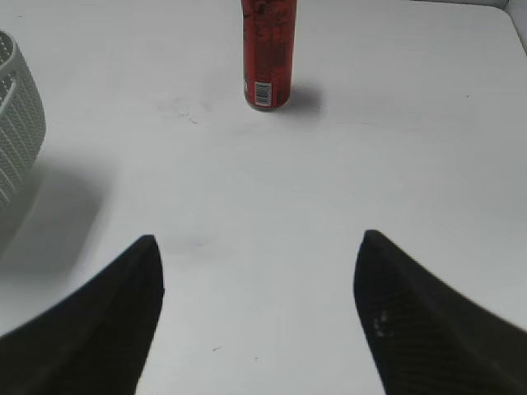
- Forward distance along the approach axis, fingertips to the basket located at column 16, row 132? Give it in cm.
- Approx. 20.1 cm
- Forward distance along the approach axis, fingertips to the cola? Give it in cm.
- Approx. 32.9 cm
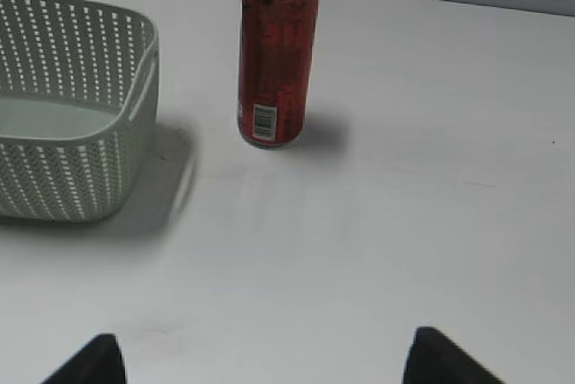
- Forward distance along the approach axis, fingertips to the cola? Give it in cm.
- Approx. 33.0 cm
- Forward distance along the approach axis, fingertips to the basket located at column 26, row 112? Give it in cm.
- Approx. 38.8 cm
